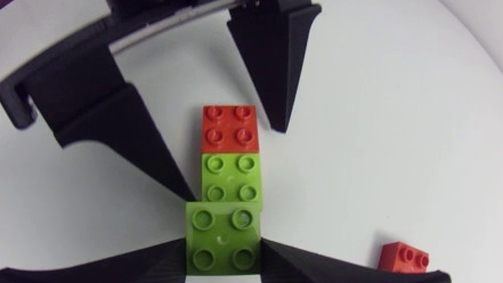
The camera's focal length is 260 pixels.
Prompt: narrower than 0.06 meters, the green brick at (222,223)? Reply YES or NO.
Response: YES.

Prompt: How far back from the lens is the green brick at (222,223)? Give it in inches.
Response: Roughly 4.1 inches from the viewpoint.

